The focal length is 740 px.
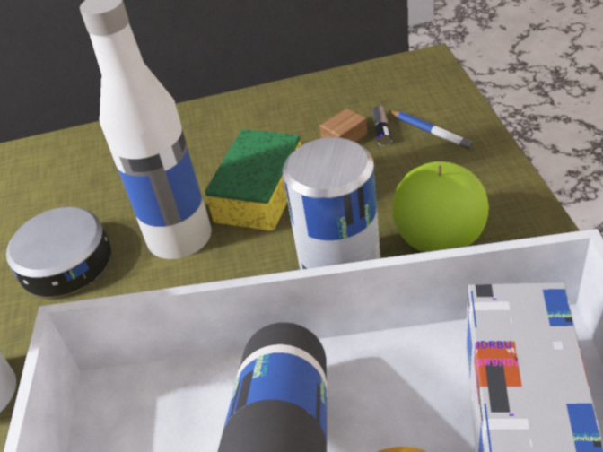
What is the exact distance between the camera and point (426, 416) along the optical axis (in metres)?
0.510

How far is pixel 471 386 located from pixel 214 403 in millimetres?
184

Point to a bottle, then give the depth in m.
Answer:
(145,138), 0.564 m

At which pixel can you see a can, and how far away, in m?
(332, 203), 0.516 m

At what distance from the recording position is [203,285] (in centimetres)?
52.6

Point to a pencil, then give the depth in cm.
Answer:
(433,129), 73.0 cm

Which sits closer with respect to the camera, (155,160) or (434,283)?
(434,283)

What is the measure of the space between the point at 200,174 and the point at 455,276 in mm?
308

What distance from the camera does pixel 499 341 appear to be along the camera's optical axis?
45.7 centimetres

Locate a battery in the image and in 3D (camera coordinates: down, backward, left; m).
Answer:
(381, 126), at (-0.099, -0.733, -0.080)

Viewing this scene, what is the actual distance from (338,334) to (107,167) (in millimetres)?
336

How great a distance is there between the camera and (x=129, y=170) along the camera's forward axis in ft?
1.930

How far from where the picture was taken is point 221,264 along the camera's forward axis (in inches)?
25.34

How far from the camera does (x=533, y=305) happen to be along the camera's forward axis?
18.63 inches

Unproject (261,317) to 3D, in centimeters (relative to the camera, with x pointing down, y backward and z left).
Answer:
(6.7, -54.6, 3.0)

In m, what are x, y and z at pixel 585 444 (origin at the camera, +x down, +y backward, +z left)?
(0.119, -0.402, -0.154)

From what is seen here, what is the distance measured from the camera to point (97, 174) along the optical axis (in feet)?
2.486

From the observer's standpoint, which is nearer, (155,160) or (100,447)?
(100,447)

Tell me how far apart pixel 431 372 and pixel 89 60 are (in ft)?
2.148

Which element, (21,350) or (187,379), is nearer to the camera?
(187,379)

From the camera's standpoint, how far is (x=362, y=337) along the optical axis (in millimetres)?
565
